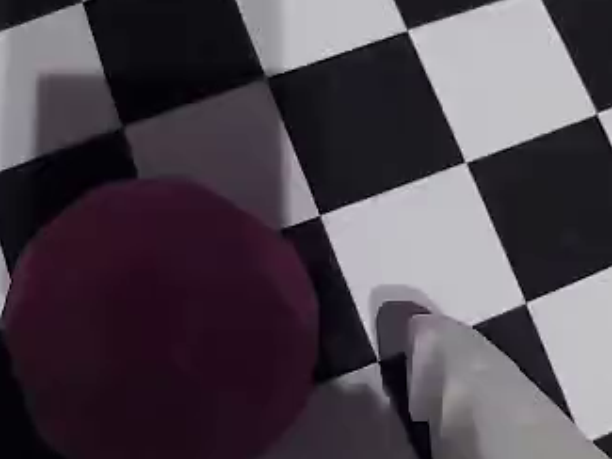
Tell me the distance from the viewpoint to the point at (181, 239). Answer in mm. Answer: Estimated at 103 mm.
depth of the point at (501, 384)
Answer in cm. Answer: Its depth is about 10.1 cm.
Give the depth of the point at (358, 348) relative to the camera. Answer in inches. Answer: I'd estimate 5.1 in.
